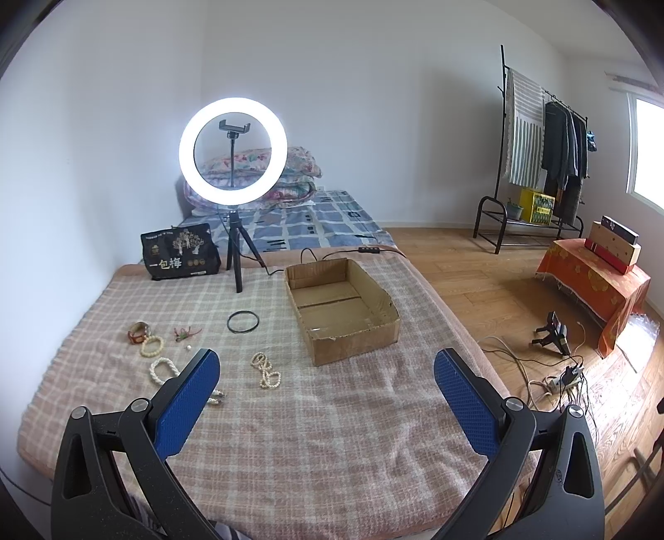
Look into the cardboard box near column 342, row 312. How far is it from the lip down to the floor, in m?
0.057
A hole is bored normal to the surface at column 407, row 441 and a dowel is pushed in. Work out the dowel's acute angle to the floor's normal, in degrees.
0
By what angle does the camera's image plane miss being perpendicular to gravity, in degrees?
62
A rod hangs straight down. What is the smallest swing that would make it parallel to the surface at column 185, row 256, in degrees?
13
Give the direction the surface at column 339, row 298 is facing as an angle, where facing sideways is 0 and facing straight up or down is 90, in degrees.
88
